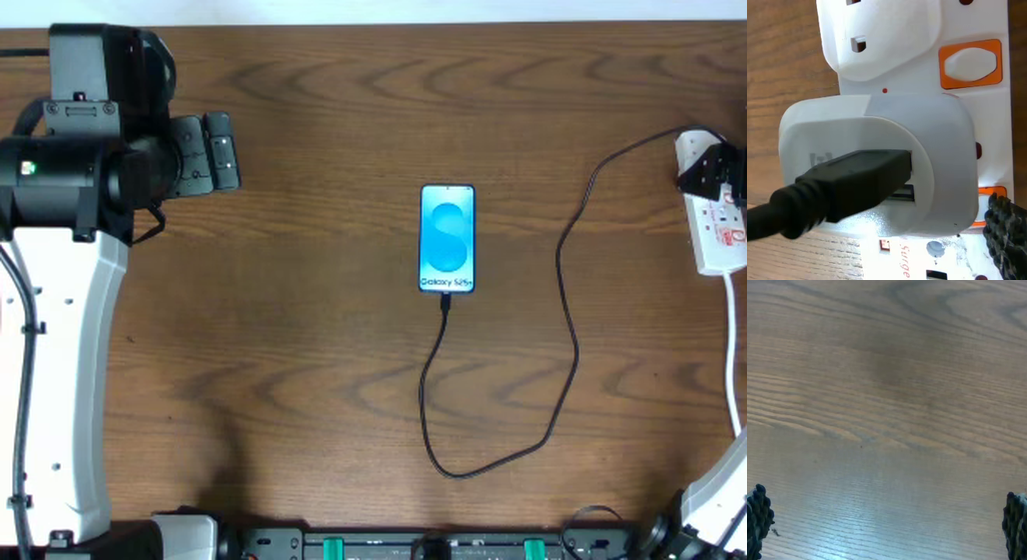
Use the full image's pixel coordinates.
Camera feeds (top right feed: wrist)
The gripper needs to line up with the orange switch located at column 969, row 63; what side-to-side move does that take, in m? 0.042 m right, roughly.
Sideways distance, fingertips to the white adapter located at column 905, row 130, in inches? My estimate is 0.6 in right.
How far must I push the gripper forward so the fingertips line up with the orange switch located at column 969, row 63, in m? Still 0.020 m.
